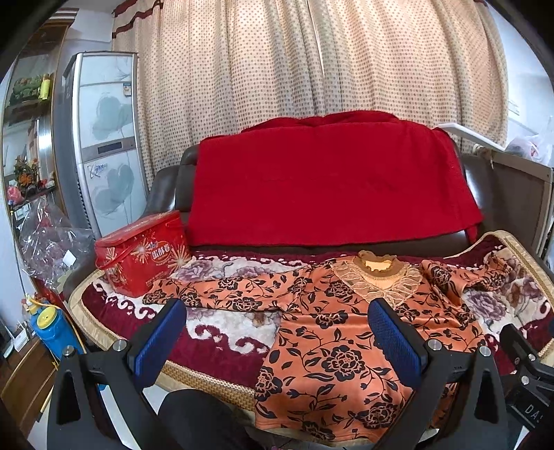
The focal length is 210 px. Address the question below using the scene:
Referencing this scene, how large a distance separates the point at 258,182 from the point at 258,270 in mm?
409

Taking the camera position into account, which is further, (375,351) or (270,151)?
(270,151)

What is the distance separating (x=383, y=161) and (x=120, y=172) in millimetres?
1490

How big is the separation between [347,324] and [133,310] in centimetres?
57.6

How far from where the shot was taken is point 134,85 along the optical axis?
3.217ft

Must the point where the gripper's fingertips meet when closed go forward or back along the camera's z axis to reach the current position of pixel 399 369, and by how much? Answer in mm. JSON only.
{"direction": "back", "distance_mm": 56}

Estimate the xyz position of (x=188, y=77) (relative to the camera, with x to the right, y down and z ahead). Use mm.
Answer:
(-559, -1018, 991)

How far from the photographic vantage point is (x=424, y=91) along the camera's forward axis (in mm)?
785

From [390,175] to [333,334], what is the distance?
64.3cm

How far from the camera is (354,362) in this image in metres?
0.299

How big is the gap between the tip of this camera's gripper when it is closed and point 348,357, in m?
0.279

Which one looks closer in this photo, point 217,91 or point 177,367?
point 177,367

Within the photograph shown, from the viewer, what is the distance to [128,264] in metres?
0.551

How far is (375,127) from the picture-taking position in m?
0.742

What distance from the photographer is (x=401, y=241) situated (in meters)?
0.675

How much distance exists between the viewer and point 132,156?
115.0 centimetres

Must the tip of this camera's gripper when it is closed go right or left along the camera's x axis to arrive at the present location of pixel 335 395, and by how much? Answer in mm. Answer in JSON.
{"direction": "right", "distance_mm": 95}

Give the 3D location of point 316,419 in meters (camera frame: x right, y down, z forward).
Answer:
(0.067, 0.299, 0.254)

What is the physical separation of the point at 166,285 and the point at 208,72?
1.226 meters

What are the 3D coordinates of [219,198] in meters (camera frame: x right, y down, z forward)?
(-0.251, -0.175, 0.919)

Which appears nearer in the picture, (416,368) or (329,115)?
(416,368)

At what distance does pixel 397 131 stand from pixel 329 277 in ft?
2.255

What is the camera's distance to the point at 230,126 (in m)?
1.128

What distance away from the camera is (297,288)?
20.59 inches

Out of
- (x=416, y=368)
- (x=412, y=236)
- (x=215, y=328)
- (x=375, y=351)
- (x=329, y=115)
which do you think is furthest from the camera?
(x=329, y=115)

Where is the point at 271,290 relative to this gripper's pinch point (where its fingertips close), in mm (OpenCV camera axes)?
(-10, 103, 415)

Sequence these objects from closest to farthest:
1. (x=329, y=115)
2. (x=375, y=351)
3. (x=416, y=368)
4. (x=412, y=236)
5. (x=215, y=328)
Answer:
(x=416, y=368), (x=375, y=351), (x=215, y=328), (x=412, y=236), (x=329, y=115)
